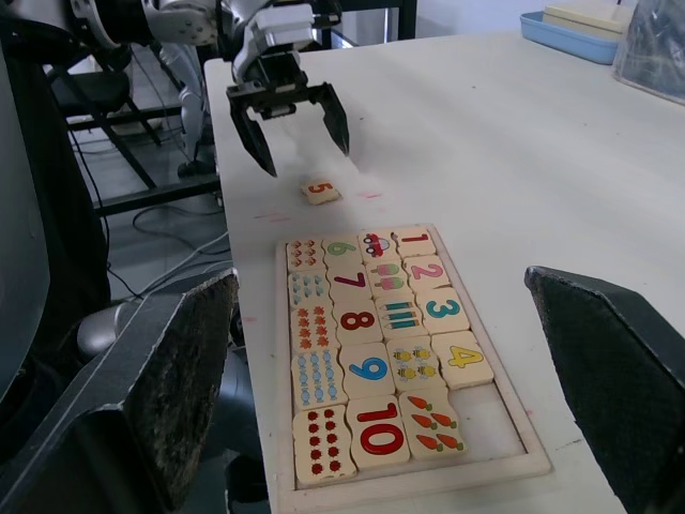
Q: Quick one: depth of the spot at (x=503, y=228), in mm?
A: Maybe 337 millimeters.
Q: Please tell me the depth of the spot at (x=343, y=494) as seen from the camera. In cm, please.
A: It's 18.9 centimeters away.
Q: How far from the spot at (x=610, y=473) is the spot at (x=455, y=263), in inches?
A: About 9.5 inches, straight-line.
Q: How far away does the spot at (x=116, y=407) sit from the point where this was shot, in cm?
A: The spot at (x=116, y=407) sits about 5.4 centimeters away.
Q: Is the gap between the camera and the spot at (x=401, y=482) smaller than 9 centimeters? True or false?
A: false
